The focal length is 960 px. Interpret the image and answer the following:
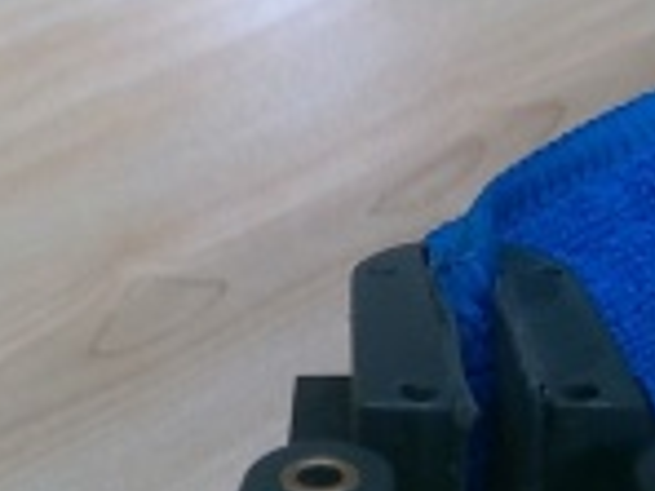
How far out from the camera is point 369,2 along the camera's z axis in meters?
0.261

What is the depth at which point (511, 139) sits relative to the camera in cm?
23.4

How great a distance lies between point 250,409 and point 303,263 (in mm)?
37

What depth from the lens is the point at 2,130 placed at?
22.6cm

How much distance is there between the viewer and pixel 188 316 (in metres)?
0.200

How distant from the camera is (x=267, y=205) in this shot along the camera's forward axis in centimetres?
21.8

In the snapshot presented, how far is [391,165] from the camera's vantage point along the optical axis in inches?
8.96

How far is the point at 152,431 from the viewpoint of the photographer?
0.605 ft

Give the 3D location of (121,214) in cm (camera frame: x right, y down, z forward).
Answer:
(-4.6, -0.7, 21.4)

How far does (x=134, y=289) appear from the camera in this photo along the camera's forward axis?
7.99 inches

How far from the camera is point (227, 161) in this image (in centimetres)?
22.5

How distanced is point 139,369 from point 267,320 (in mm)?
28

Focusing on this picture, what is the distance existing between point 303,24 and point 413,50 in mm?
30

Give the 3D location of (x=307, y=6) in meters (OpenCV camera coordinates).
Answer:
(-0.005, -0.064, 0.259)

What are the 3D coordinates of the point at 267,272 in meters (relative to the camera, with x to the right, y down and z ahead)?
(-0.013, 0.006, 0.207)
